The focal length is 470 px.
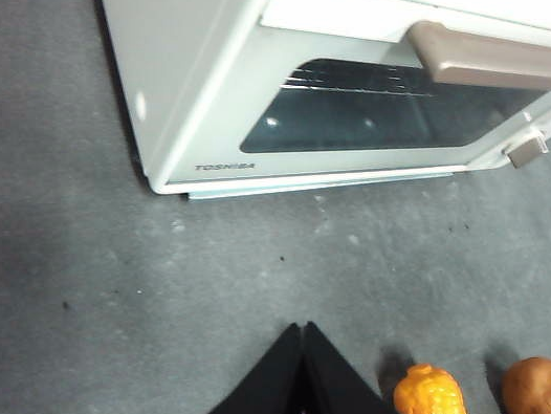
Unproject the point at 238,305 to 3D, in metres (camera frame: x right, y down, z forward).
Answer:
(-0.025, 0.068, 0.326)

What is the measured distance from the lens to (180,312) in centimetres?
30.7

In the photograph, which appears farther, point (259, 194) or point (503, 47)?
point (259, 194)

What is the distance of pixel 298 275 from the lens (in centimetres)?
35.7

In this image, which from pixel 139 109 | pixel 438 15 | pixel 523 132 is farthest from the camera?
pixel 523 132

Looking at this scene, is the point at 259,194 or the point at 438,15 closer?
the point at 438,15

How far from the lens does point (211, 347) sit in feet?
1.001

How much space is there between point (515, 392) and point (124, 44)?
0.387 meters

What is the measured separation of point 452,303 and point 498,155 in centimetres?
15.2

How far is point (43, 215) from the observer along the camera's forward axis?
29.8cm

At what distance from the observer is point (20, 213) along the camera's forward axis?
0.962 ft

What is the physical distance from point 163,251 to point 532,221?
1.359 feet

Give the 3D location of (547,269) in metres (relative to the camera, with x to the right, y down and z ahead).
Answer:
(0.290, 0.067, 0.493)

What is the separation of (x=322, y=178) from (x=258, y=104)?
12.9 cm

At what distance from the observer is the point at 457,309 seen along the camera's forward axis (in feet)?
1.349

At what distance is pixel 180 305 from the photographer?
30.9cm

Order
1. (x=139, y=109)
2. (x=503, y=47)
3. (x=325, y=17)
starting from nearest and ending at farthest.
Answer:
1. (x=325, y=17)
2. (x=503, y=47)
3. (x=139, y=109)

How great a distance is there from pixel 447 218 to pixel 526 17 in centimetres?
24.5

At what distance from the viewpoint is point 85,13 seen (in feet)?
1.245

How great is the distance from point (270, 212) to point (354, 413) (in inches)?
11.77

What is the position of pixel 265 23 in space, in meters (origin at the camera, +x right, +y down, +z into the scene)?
(-0.004, -0.072, 0.191)

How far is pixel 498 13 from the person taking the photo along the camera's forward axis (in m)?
0.232
